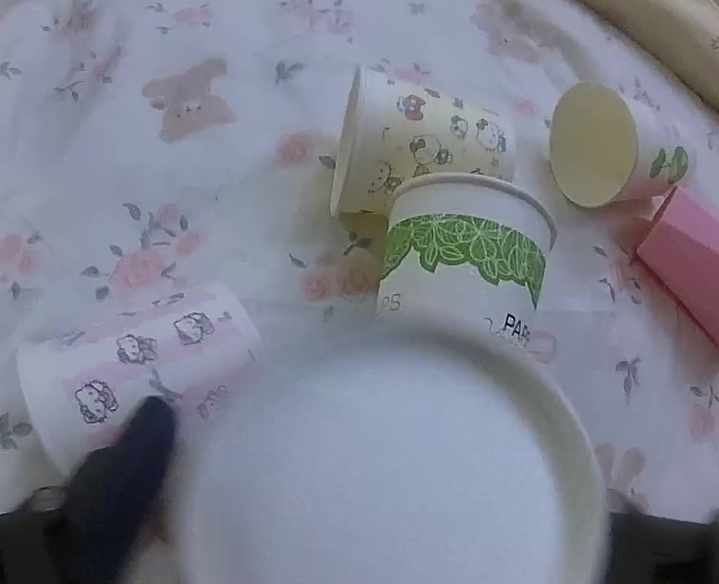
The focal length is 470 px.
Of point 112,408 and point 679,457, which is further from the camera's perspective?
point 679,457

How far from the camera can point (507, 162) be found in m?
0.183

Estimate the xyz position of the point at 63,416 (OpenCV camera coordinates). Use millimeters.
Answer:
(-78, 34, 104)

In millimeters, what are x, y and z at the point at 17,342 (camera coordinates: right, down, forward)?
(-147, 23, 162)

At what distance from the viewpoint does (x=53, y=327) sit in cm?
16.8

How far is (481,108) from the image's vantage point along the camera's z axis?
0.617ft

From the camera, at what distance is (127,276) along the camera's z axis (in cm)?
18.6

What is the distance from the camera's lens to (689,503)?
17.6 centimetres

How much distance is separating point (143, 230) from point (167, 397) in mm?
110

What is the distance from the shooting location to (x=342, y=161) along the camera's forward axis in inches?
7.79

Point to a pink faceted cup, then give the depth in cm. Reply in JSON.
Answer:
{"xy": [718, 274], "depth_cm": 19.4}

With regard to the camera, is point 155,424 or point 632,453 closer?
point 155,424

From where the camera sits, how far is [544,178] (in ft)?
0.819

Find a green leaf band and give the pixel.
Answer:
[464, 259]

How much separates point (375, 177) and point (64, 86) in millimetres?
210

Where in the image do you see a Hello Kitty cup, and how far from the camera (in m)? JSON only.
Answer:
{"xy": [138, 372], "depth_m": 0.117}

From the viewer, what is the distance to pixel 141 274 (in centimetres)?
18.8

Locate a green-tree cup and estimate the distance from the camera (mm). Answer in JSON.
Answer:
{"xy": [612, 145], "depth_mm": 210}

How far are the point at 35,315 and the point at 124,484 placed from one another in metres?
0.135

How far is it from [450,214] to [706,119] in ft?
1.061

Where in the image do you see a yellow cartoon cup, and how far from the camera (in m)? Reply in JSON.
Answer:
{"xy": [422, 137], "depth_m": 0.172}

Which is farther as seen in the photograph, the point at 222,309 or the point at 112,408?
the point at 222,309
